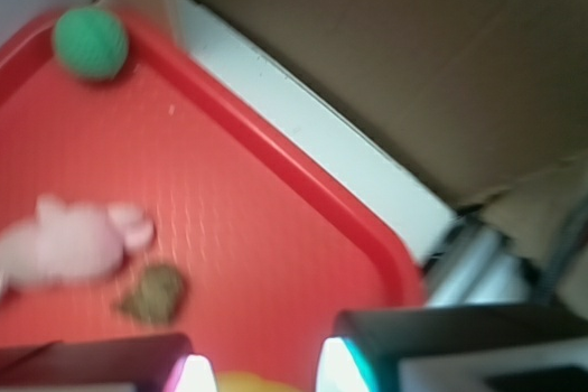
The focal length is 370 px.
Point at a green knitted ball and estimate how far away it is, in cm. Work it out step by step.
Pixel: (89, 35)
Endpoints: (53, 31), (126, 55)
Size in pixels = √((126 - 53)² + (55 - 31)²) = 77 px
Actual size ≈ 3.9 cm
Depth = focal length × actual size / size in pixels = 370 × 3.9 / 77 = 18.7 cm
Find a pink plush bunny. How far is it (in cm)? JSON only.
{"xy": [78, 242], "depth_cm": 17.7}
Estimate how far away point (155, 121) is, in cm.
22.0
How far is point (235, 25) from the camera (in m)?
0.236
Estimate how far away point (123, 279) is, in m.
0.207
